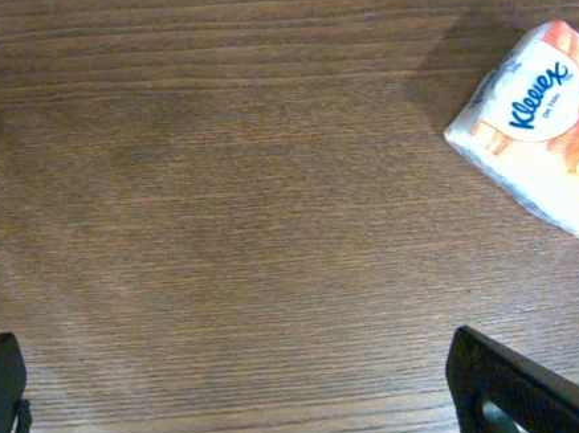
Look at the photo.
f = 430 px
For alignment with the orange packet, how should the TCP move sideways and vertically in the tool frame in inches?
Right by 4.4 in, then up by 1.2 in.
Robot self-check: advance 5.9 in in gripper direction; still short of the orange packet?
Nope.
